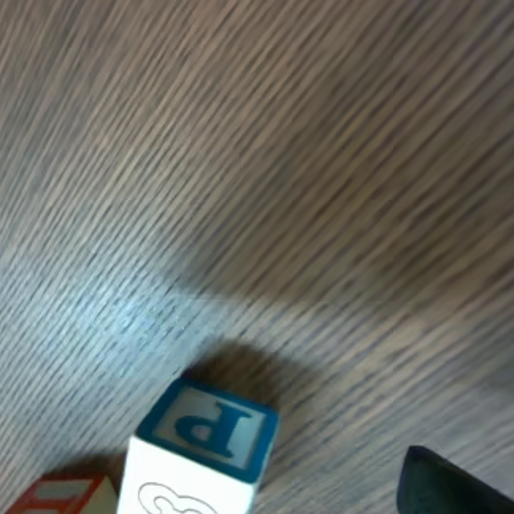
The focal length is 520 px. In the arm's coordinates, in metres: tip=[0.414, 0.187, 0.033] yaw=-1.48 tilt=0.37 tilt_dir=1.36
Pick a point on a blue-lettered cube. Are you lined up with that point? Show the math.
Blue-lettered cube: at (199, 449)
Where the gripper would land: (243, 367)
Gap right in the image ≈ -0.003 m
Gap up in the image ≈ -0.009 m
Image right, in the arm's axes = (cos(yaw), sin(yaw)) = (cos(-1.48), sin(-1.48)) = (0.091, -0.996)
Image up, in the arm's axes = (-sin(yaw), cos(yaw)) = (0.996, 0.091)
Move = gap right × image right + gap up × image up = -0.003 × (0.091, -0.996) + (-0.009) × (0.996, 0.091) = (-0.009, 0.002) m
Target = tip + move = (0.414, 0.187) + (-0.009, 0.002) = (0.405, 0.189) m
Length of the move = √((-0.009)² + 0.002²) = 0.009 m
Lined up (within 0.02 m)? 0.009 < 0.02, so yes
